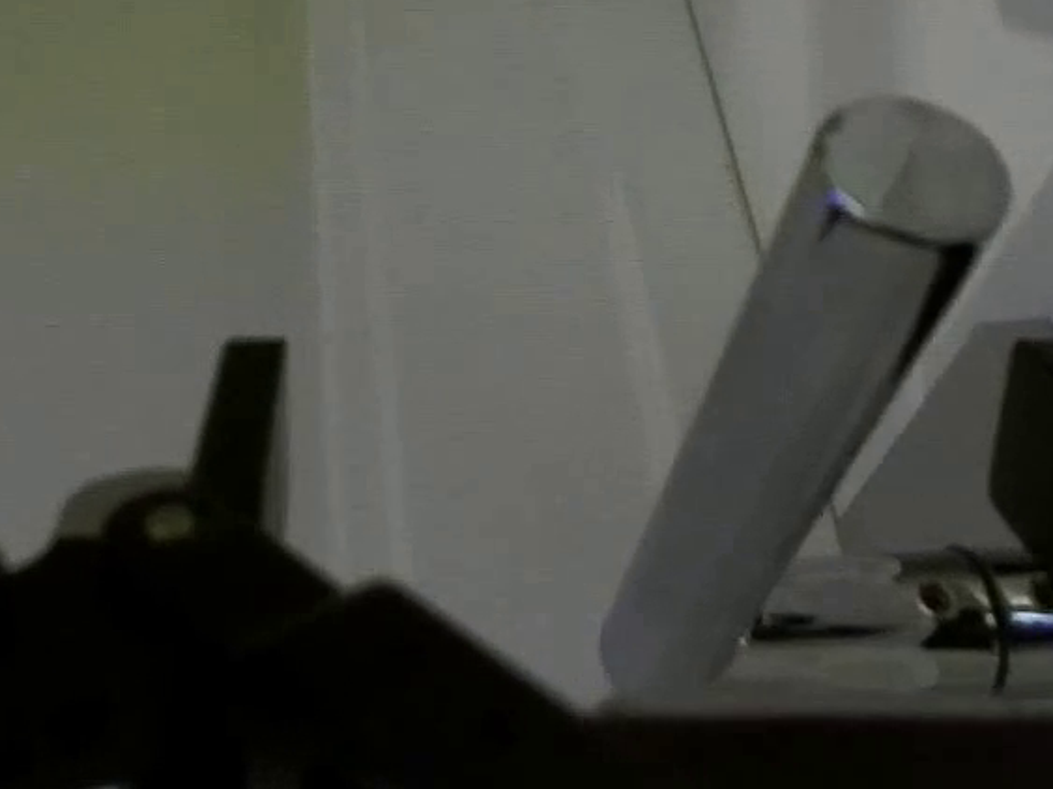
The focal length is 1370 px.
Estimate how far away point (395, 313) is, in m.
0.326
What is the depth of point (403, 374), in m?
0.316
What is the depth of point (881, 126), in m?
0.123
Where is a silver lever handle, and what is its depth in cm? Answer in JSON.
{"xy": [893, 214], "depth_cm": 11.6}
